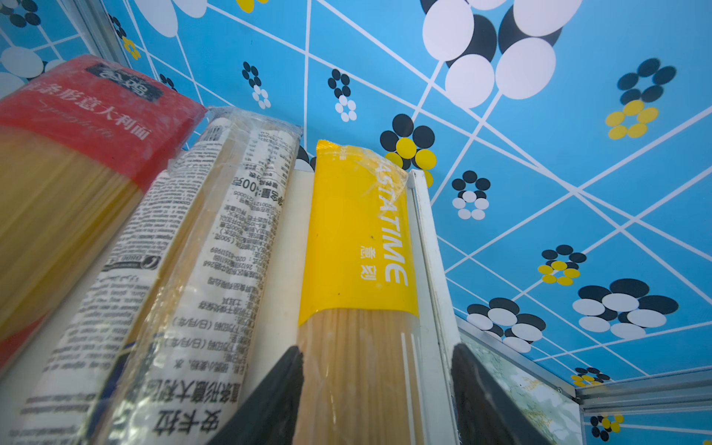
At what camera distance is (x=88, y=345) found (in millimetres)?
95

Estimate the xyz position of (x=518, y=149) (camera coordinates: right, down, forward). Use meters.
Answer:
(0.178, -0.079, 0.312)

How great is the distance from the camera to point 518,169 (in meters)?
0.327

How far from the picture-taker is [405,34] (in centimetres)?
28.6

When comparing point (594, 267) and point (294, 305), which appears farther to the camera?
point (594, 267)

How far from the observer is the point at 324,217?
0.172 metres

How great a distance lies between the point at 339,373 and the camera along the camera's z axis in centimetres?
12.4

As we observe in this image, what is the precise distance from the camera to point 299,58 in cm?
35.6

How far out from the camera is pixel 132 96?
0.179 meters

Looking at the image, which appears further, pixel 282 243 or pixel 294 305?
pixel 282 243

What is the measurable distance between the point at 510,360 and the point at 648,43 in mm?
542

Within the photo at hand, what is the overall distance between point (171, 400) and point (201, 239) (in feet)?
0.221

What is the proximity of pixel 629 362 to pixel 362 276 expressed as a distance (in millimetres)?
592

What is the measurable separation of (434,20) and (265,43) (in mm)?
248

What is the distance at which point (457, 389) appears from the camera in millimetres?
84

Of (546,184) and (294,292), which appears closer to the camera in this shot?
(294,292)

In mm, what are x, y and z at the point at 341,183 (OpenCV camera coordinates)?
(-26, -23, 186)

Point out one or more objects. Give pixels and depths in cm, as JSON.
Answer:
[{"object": "yellow pack", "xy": [358, 238], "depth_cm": 16.3}]
